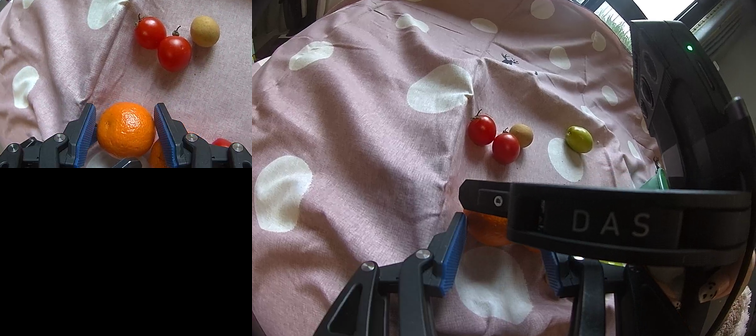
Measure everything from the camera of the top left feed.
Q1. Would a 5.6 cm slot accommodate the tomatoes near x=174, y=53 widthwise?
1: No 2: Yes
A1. 2

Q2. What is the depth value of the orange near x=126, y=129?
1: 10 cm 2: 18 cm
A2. 1

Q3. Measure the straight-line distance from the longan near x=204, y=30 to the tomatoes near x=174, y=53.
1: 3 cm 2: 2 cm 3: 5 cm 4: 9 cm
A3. 1

